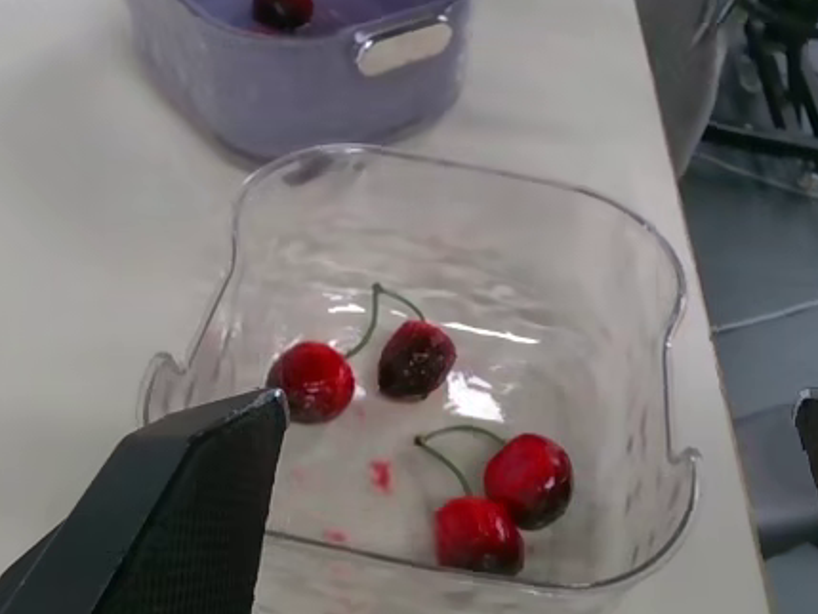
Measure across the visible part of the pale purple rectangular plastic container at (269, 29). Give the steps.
Real size ≈ 15.8 cm
Edges: (134, 29), (466, 29)
Size in the image = 466 - 134 = 332 px
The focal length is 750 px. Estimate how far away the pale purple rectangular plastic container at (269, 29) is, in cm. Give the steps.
Distance from the camera = focal length × real size / size in the image = 750 × 15.8 / 332 = 35.7 cm
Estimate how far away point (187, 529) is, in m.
0.07
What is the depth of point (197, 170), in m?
0.35
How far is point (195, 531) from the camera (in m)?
0.07
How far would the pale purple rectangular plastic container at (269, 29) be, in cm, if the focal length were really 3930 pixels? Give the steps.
Distance from the camera = focal length × real size / size in the image = 3930 × 15.8 / 332 = 187.0 cm
